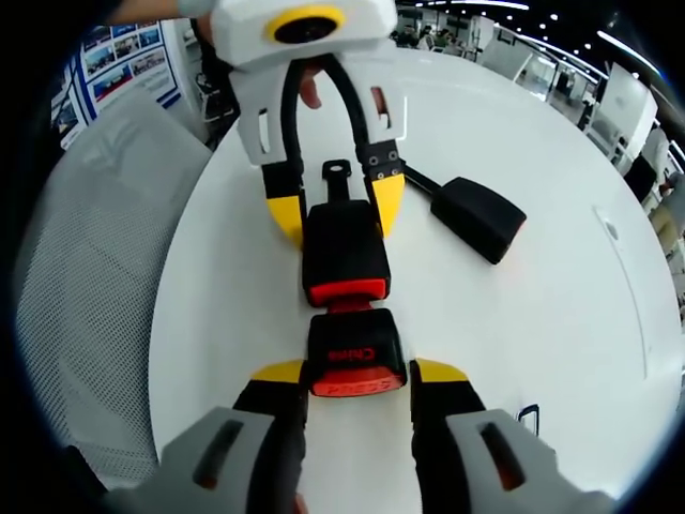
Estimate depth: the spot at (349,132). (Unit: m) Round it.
Roughly 0.26 m.
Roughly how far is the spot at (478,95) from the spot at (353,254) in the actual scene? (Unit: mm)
588 mm or so.
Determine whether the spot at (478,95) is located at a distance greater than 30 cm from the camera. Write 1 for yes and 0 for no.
1
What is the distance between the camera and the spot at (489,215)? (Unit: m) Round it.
0.14 m from the camera.
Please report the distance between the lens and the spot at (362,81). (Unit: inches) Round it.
Somewhere near 4 in.
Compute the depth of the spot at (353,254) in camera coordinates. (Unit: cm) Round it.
It's about 13 cm away.
